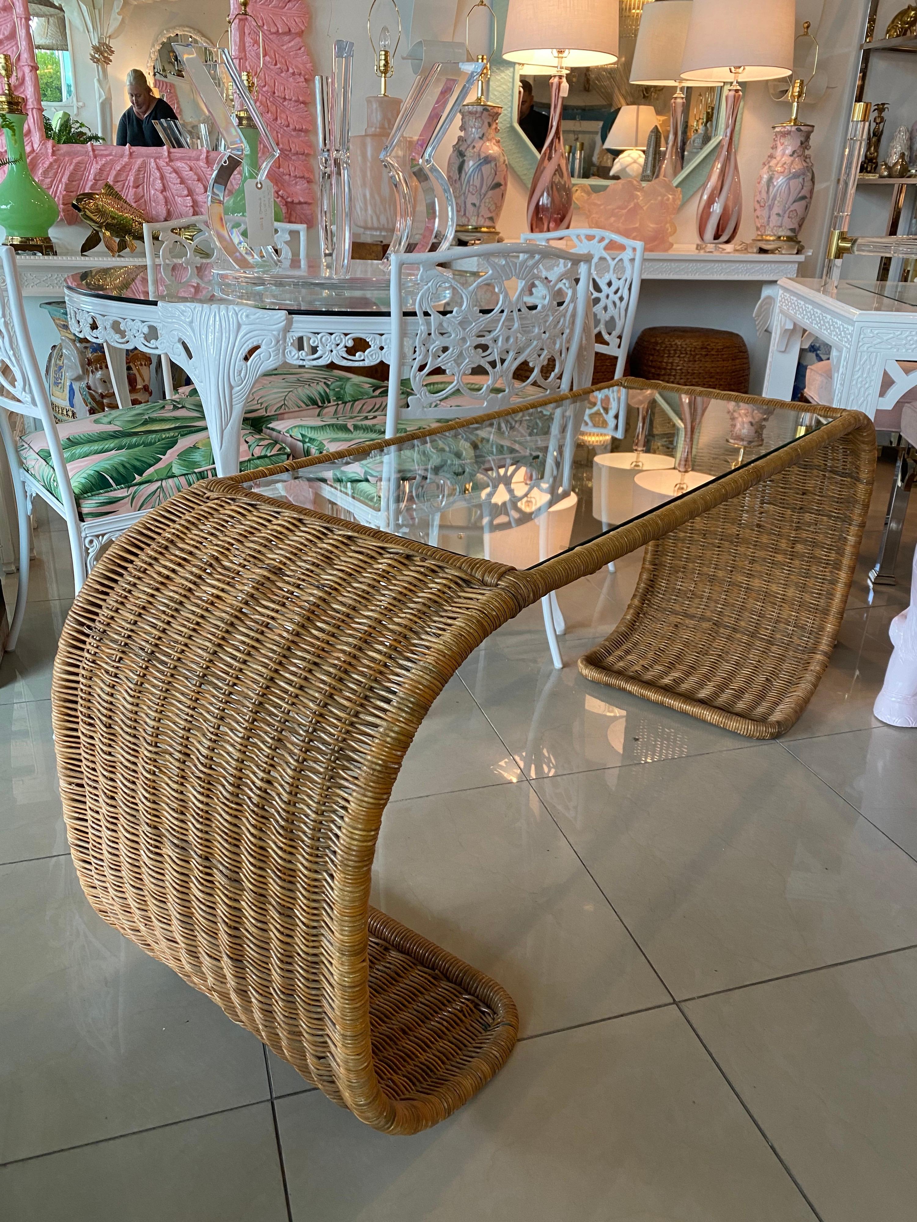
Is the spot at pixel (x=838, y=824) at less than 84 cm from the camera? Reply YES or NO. NO.
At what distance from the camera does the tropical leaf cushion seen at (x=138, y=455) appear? Estimated at 217 cm.
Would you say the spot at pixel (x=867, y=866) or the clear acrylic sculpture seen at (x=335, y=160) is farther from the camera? Probably the clear acrylic sculpture seen at (x=335, y=160).
